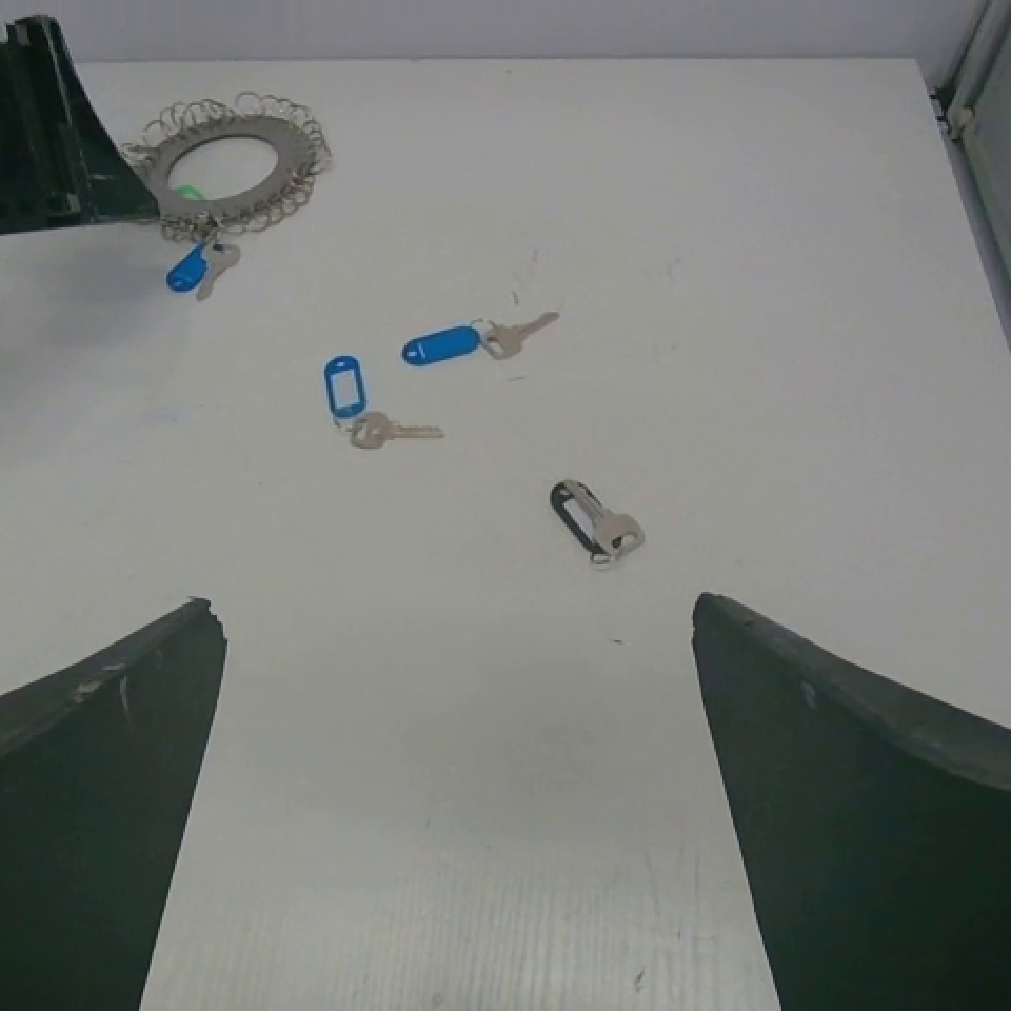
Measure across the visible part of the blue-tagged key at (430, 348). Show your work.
True span ~ 4.9 cm
Edge pixels: (402, 357), (479, 335)
Apparent span = sqrt((479 - 402)**2 + (357 - 335)**2) = 80 px
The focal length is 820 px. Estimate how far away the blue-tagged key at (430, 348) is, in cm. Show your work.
Distance = focal length * true span / apparent span = 820 * 4.9 / 80 = 50.2 cm
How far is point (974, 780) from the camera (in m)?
0.070
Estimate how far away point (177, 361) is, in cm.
51.5
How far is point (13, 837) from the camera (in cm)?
8.1
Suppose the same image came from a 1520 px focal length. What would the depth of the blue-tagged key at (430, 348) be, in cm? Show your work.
Distance = focal length * true span / apparent span = 1520 * 4.9 / 80 = 93.1 cm
